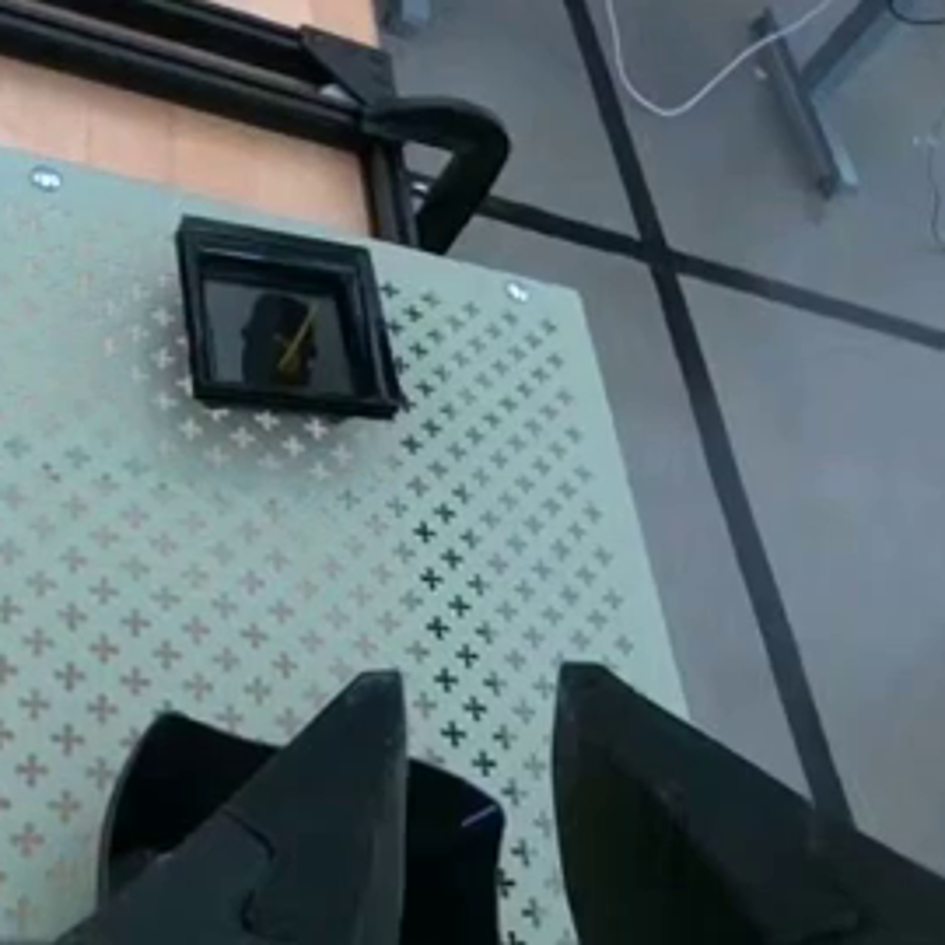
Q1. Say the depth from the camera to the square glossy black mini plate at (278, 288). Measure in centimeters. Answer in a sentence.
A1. Seen from the camera, the square glossy black mini plate at (278, 288) lies at a depth of 35 centimetres.

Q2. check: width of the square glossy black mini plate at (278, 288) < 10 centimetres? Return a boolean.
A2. true

